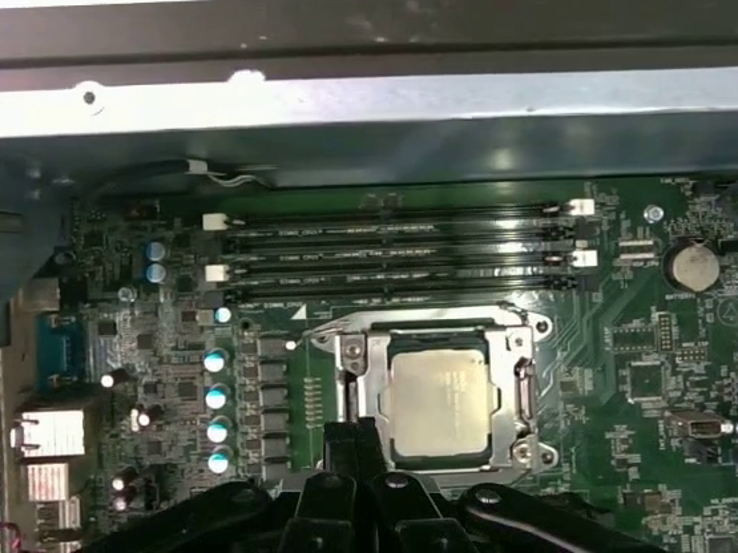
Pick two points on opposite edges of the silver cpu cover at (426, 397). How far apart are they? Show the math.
Physical span ≈ 8.3 cm
Opposite edges: (337, 402), (536, 392)
Span in pixels = √((536 - 337)² + (402 - 392)²) = 199 px
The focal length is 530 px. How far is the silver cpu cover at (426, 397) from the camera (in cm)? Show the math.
Depth = focal length · physical span / span in pixels = 530 · 8.3 / 199 = 22.1 cm
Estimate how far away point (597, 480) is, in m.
0.224
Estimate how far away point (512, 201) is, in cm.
22.4
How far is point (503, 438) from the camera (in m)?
0.217
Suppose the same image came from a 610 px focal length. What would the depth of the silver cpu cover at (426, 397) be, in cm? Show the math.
Depth = focal length · physical span / span in pixels = 610 · 8.3 / 199 = 25.4 cm
